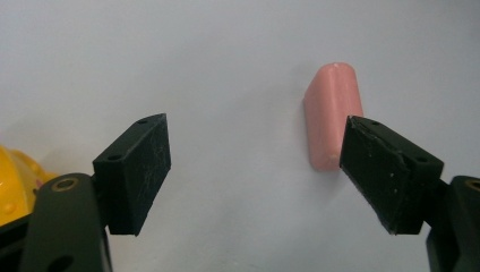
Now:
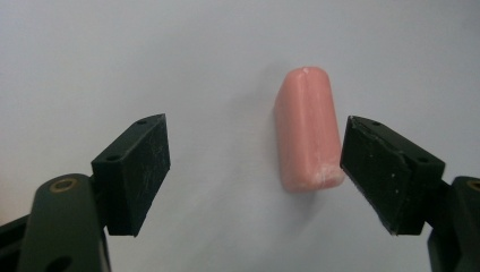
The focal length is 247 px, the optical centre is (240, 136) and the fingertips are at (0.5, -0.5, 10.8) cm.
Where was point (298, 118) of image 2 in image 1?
[330, 103]
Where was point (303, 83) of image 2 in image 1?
[334, 75]
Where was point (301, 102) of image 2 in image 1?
[333, 90]
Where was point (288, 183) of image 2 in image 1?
[316, 161]
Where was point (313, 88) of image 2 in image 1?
[342, 80]
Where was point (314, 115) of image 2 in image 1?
[343, 100]
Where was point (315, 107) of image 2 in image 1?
[344, 94]
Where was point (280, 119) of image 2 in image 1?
[311, 106]
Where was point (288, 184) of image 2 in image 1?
[316, 162]
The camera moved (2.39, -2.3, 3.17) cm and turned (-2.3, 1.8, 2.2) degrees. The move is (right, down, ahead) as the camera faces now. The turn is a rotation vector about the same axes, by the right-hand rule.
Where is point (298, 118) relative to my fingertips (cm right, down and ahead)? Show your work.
In image 1: (330, 103)
Lens distortion: small
With the camera's turn undone = (330, 103) rotated by (2.3, -1.8, -2.2) degrees = (320, 90)
Disparity in y = 90 - 118 = -28 px
Pixels from centre = 90 - 136 = -46 px
Depth = (focal length * move down - pixels from centre * move ahead) / disparity = (247 * (-2.3) - (-46) * 3.17) / (-28) = (-568.1 - (-145.82)) / (-28) = -422.28 / (-28) = 15.1 cm
Right of the camera = (x - centre x) * depth / focal length = (298 - 240) * 15.1 / 247 = 3.5 cm
Down from the camera = (y - centre y) * depth / focal length = (118 - 136) * 15.1 / 247 = -1.1 cm
From the fingertips = (right, down, depth) - fingertips = (3.5, -1.1, 15.1) - (0.5, -0.5, 10.8) = (3.0, -0.6, 4.3) cm
Would closing now pinch that exact spot? no
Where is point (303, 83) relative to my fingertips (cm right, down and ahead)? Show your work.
In image 1: (334, 75)
Lens distortion: small
With the camera's turn undone = (334, 75) rotated by (2.3, -1.8, -2.2) degrees = (324, 62)
Disparity in x = 324 - 303 = 21 px
Pixels from centre = 324 - 240 = 84 px
Depth = (focal length * move right - pixels from centre * move ahead) / disparity = (247 * 2.39 - 84 * 3.17) / 21 = (590.33 - 266.28) / 21 = 324.05 / 21 = 15.4 cm
Right of the camera = (x - centre x) * depth / focal length = (303 - 240) * 15.4 / 247 = 3.9 cm
Down from the camera = (y - centre y) * depth / focal length = (83 - 136) * 15.4 / 247 = -3.3 cm
From the fingertips = (right, down, depth) - fingertips = (3.9, -3.3, 15.4) - (0.5, -0.5, 10.8) = (3.4, -2.8, 4.6) cm
Would closing now pinch that exact spot? no
